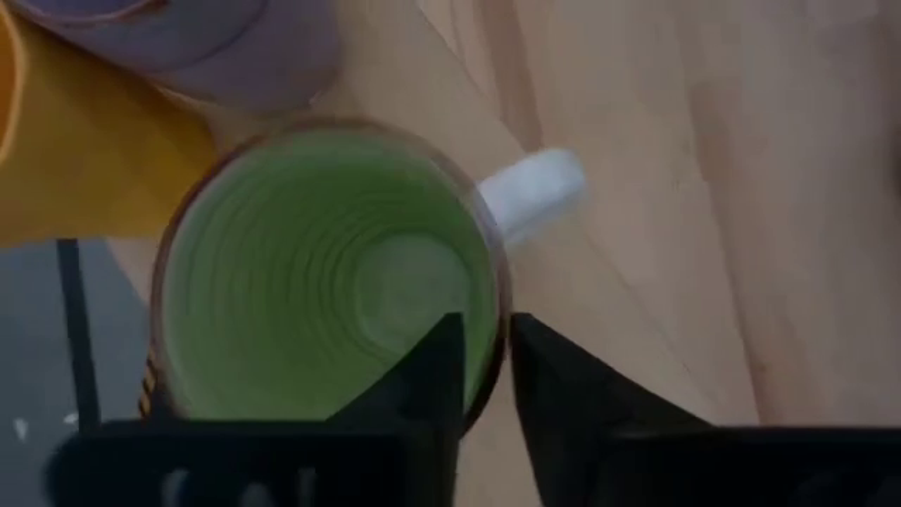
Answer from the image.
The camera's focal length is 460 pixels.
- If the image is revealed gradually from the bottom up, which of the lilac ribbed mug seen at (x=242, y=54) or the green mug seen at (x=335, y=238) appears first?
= the green mug
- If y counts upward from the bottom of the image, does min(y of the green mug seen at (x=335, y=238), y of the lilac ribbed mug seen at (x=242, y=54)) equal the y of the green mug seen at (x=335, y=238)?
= yes
